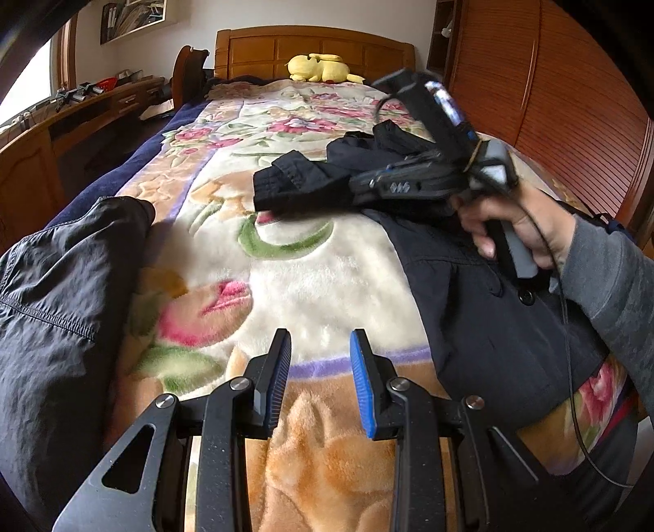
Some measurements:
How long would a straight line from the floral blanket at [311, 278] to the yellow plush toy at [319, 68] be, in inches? 61.4 in
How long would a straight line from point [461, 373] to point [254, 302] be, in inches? 6.9 in
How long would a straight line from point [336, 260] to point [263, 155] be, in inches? 12.1 in
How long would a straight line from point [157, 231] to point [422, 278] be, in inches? 11.9 in
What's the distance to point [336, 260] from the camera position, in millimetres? 246 mm
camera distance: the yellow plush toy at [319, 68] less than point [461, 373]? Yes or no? no
